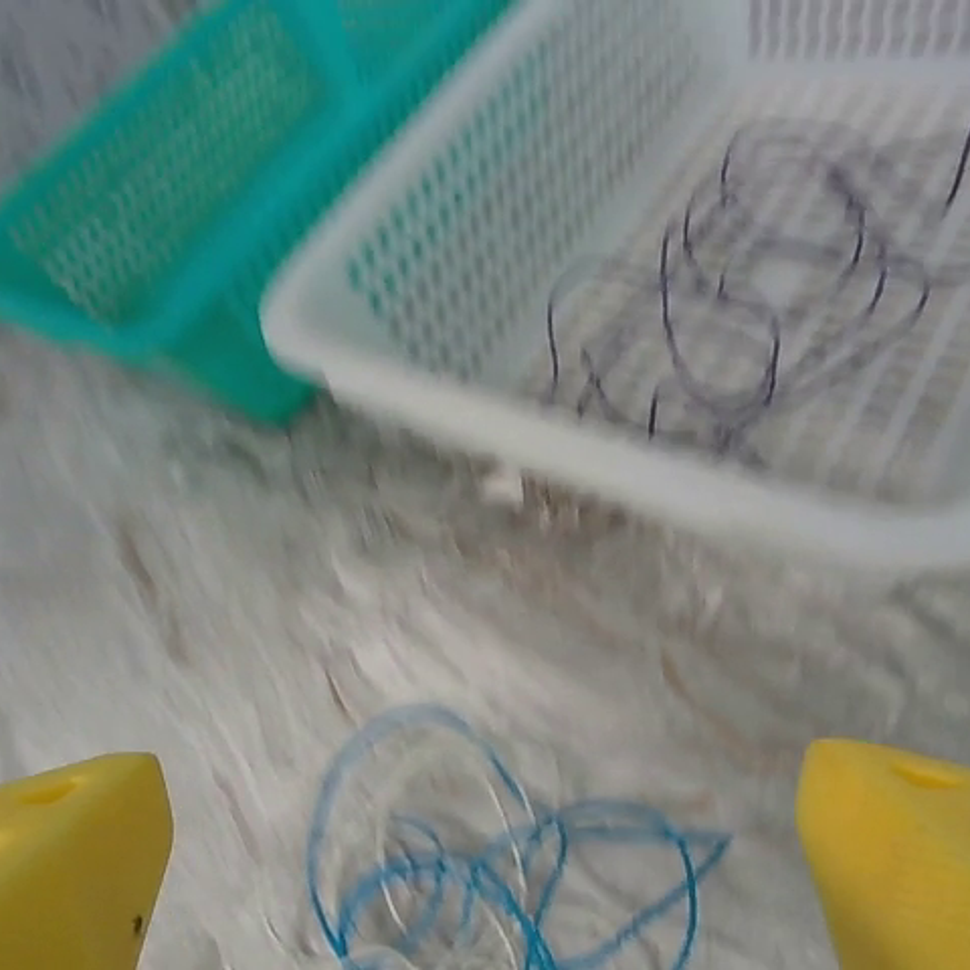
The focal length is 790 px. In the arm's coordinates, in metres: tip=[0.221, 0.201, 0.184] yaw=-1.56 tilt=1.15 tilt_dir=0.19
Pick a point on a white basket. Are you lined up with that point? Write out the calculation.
White basket: at (962, 449)
Spot straight below the gripper: (710, 965)
Error right in the image ~ 0.116 m
Error up in the image ~ 0.144 m
Image right, in the arm's axes = (cos(yaw), sin(yaw)) = (cos(-1.56), sin(-1.56)) = (0.011, -1.000)
Image up, in the arm's axes = (-sin(yaw), cos(yaw)) = (1.000, 0.011)
Move = error right * image right + error up * image up = 0.116 * (0.011, -1.000) + 0.144 * (1.000, 0.011) = (0.145, -0.114) m
New position = tip + move = (0.221, 0.201) + (0.145, -0.114) = (0.366, 0.087) m
Length of the move = sqrt(0.145**2 + (-0.114)**2) = 0.184 m
Lined up (within 0.02 m)? 0.184 >= 0.02, so no
